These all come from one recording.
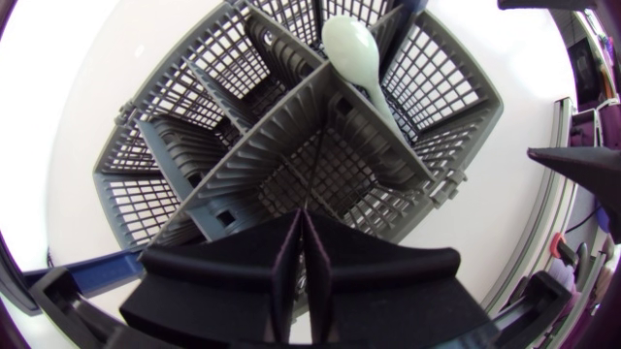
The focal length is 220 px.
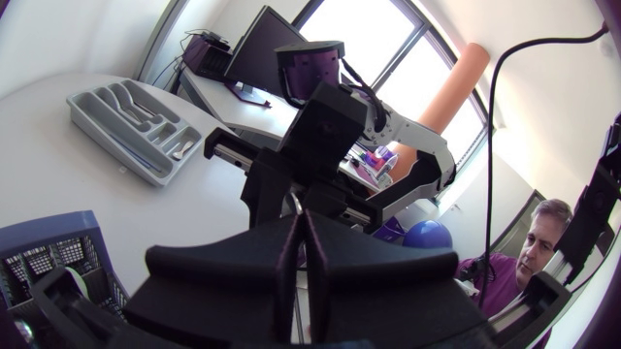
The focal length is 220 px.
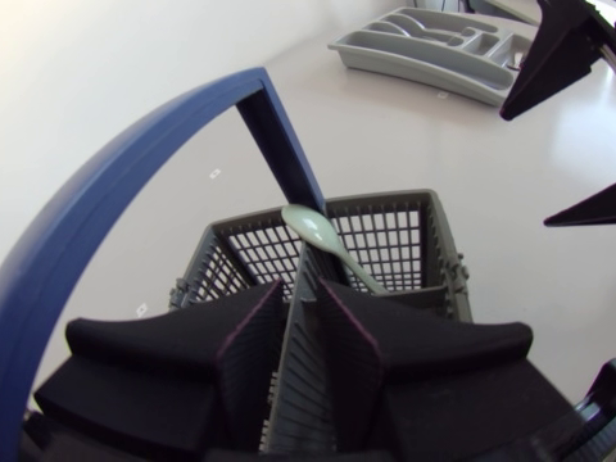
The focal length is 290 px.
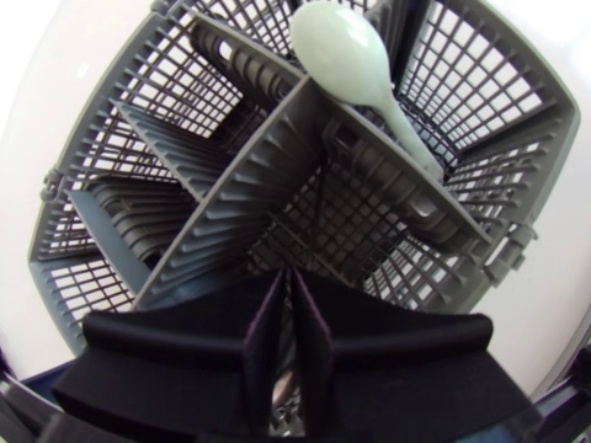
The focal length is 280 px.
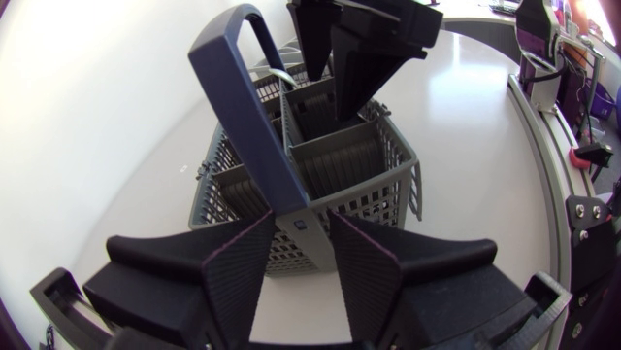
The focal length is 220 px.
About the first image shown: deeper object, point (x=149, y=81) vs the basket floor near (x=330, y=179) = basket floor near (x=330, y=179)
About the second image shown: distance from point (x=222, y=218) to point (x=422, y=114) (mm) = 2236
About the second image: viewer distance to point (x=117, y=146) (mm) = 338
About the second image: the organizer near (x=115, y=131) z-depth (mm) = 395
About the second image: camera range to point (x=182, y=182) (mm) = 466
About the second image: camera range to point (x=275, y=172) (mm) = 151
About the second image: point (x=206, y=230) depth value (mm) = 407
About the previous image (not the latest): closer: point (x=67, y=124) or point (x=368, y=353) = point (x=368, y=353)
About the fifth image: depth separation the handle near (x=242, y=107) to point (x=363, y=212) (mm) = 65
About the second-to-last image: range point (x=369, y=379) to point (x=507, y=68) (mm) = 232
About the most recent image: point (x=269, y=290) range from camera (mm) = 196
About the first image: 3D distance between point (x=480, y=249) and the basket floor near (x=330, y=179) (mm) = 202
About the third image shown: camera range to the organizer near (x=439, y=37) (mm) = 470
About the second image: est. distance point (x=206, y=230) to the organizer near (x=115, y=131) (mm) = 336
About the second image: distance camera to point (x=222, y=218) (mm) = 465
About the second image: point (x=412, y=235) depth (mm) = 2455
